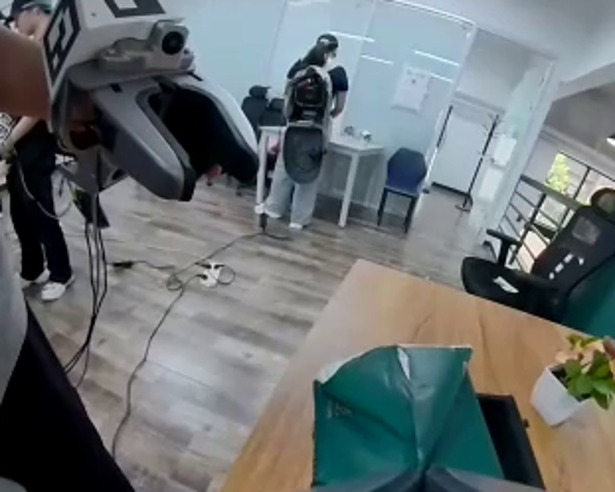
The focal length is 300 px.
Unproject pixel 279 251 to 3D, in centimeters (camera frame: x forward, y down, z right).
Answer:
(238.8, 4.3, -20.8)

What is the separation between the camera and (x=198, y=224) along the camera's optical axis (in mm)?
2734

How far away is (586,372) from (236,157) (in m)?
0.415

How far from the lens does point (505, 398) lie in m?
0.202

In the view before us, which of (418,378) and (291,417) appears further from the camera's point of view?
(291,417)

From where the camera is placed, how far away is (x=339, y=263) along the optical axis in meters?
2.325

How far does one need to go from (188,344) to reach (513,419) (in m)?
1.496

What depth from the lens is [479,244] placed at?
3.326 meters

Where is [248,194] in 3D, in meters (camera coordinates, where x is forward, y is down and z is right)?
(3.587, -0.570, -0.663)

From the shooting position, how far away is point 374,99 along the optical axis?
135.69 inches

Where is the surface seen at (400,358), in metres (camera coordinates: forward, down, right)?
(0.124, 0.051, 0.040)

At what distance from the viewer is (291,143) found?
2.534 m

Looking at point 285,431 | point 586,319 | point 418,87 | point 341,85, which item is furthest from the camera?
point 418,87

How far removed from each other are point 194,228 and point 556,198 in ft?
10.077

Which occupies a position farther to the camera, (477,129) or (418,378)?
(477,129)

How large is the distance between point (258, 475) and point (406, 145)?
369.7cm

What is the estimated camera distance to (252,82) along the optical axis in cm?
398.4

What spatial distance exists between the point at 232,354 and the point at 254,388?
229 mm

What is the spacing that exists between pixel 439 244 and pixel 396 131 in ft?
4.731

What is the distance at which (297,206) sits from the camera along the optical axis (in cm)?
284.1

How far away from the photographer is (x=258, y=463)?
0.246 meters

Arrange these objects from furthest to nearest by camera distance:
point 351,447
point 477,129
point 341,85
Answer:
point 477,129
point 341,85
point 351,447

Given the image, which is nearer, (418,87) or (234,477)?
(234,477)
